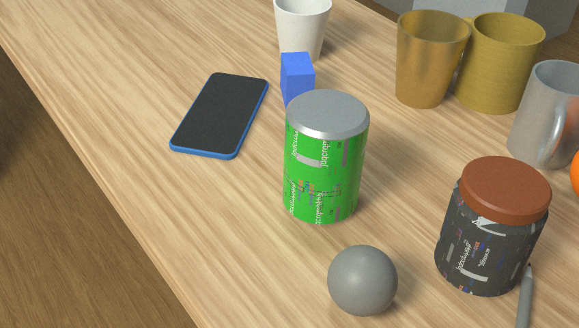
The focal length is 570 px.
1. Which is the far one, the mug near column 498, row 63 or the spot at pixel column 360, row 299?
the mug near column 498, row 63
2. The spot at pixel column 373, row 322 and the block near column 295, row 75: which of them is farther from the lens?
the block near column 295, row 75
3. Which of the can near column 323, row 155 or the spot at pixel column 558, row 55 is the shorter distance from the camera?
the can near column 323, row 155
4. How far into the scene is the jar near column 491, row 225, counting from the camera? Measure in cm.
43.0 centimeters
